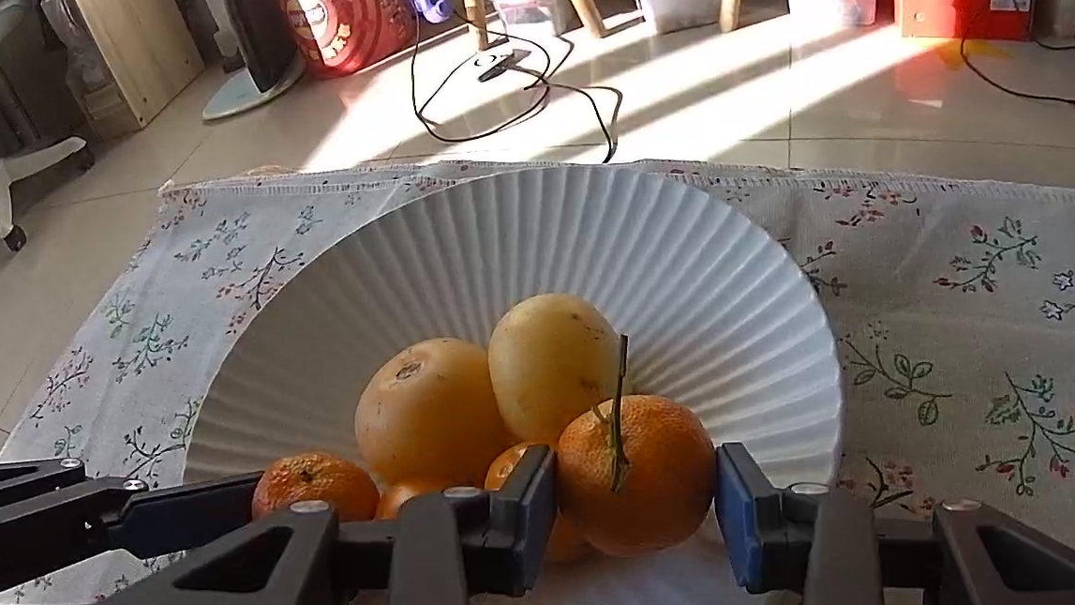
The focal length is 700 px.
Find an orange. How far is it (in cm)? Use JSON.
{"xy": [664, 493], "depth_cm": 13.2}
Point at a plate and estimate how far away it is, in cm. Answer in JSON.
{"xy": [725, 325], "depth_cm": 21.8}
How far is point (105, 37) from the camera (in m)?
1.249
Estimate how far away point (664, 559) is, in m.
0.171
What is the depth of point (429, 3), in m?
1.137
